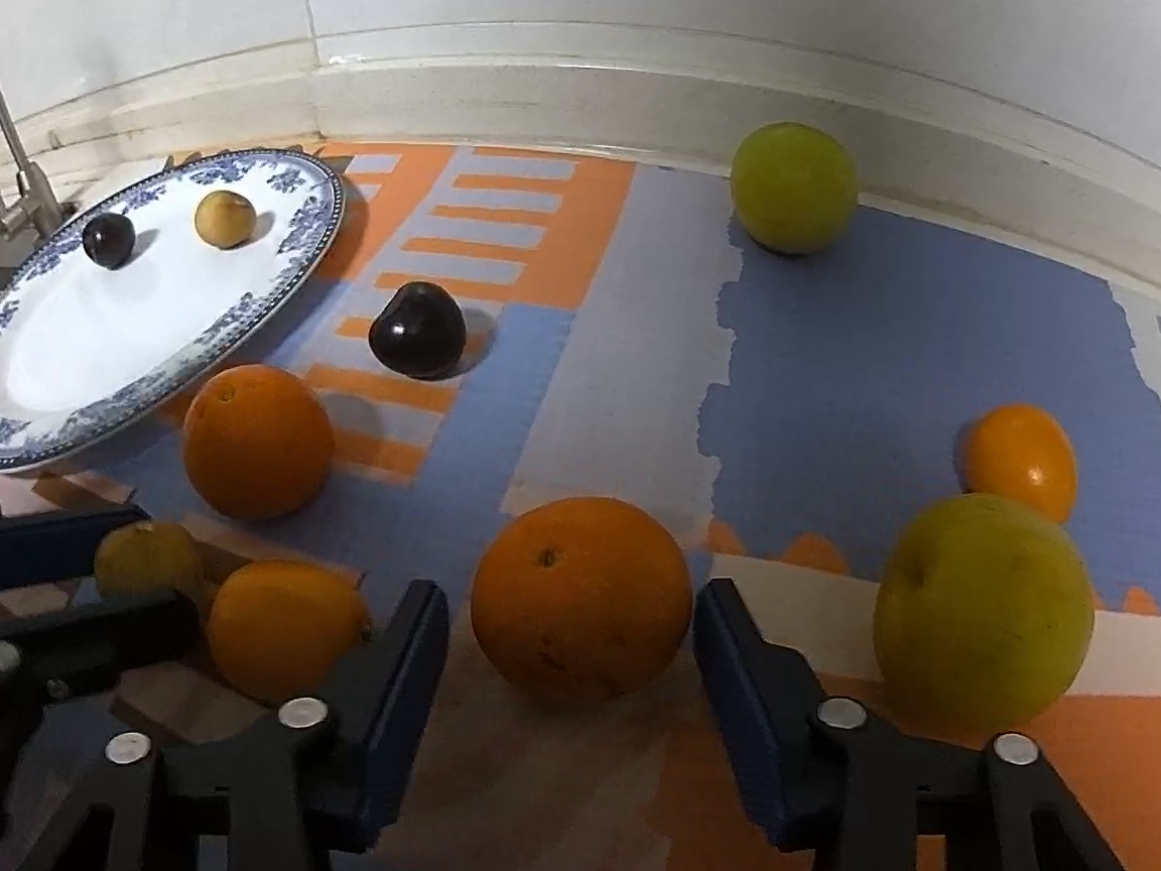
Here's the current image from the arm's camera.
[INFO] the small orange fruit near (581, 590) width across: 40mm
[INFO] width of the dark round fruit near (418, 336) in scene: 27mm
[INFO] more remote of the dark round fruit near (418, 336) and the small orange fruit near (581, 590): The dark round fruit
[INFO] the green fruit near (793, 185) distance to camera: 192mm
